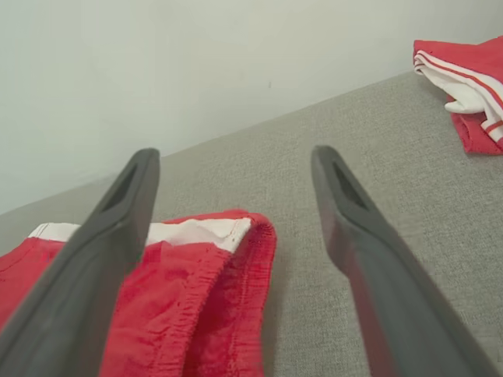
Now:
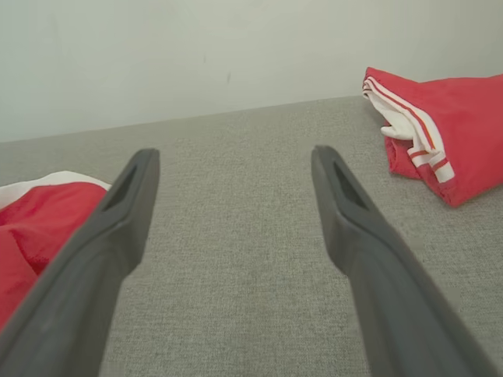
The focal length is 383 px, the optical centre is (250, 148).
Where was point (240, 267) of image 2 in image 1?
[318, 287]
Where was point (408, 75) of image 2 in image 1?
[463, 40]
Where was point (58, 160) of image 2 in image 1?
hidden
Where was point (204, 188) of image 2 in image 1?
[265, 205]
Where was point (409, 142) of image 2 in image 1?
[481, 115]
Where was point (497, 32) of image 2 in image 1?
out of view
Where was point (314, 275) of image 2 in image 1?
hidden
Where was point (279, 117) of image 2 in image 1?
[329, 114]
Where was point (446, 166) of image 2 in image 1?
out of view
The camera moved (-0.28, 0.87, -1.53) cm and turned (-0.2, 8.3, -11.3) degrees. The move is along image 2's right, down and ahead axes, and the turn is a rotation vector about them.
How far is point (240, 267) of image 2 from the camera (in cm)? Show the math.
In image 1: (318, 287)
Lens distortion: small
Without the rotation = (318, 287) rotated by (0.2, -8.3, 11.3) degrees = (234, 289)
Disparity in y = 289 - 267 = 22 px
Pixels from centre = 289 - 148 = 141 px
Depth = (focal length * move down - pixels from centre * move ahead) / disparity = (383 * 0.87 - 141 * (-1.53)) / 22 = (333.21 - (-215.73)) / 22 = 548.94 / 22 = 25.0 cm
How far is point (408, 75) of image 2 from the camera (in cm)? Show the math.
In image 1: (463, 40)
Lens distortion: small
Without the rotation = (463, 40) rotated by (0.2, -8.3, 11.3) degrees = (411, 82)
Disparity in y = 82 - 75 = 7 px, too small to triangulate
Estimated depth ~ 61.5 cm
